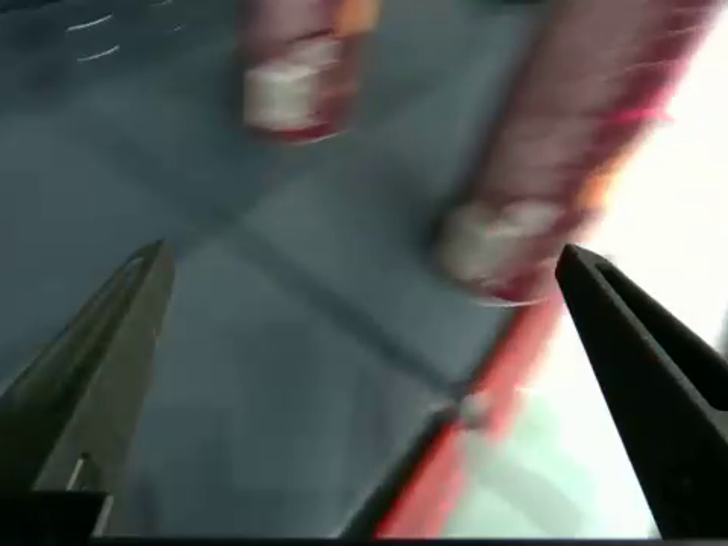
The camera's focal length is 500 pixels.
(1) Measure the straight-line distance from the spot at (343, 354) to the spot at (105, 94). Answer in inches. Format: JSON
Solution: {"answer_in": 9.7}
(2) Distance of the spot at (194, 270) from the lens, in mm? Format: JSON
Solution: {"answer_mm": 230}
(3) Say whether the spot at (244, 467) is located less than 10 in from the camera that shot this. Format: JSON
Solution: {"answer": true}
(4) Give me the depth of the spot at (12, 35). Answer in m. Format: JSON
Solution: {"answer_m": 0.312}
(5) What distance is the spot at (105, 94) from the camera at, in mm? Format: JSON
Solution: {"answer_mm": 321}
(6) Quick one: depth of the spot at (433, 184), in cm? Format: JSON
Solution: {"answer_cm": 30.3}
